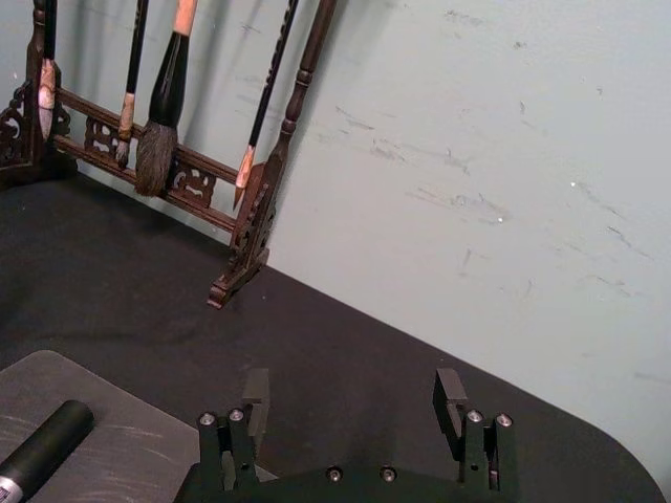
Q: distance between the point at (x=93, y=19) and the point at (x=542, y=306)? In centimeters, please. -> Approximately 52.4 centimeters
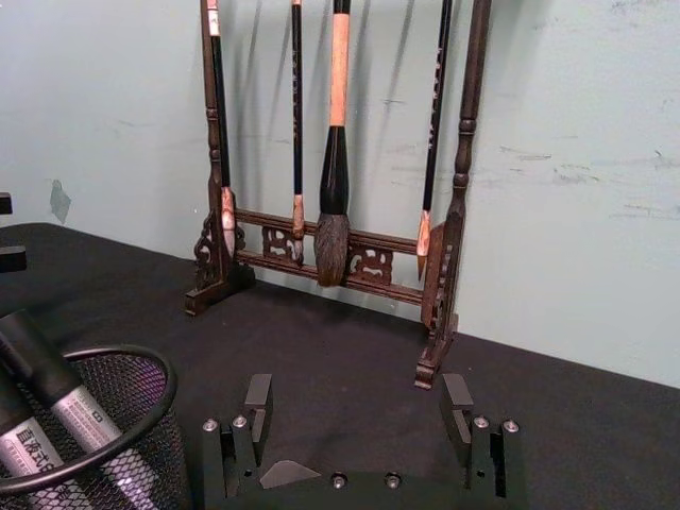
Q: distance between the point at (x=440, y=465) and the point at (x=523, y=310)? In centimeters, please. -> Approximately 17.9 centimeters
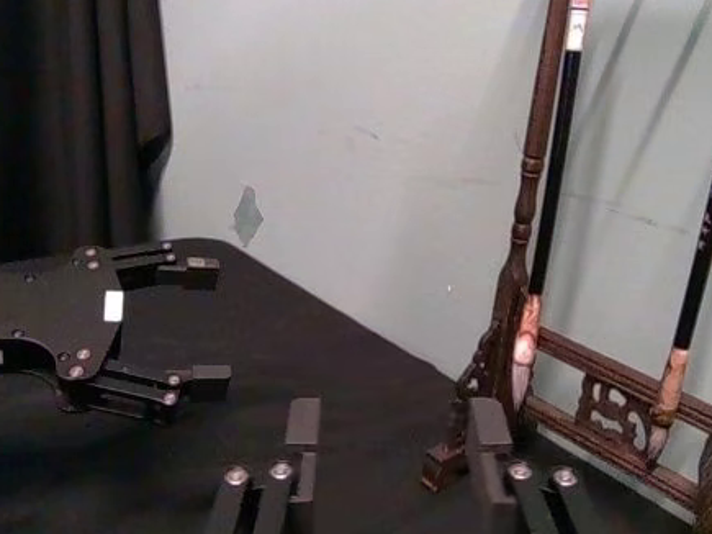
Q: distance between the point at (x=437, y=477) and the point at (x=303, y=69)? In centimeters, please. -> Approximately 41.7 centimeters
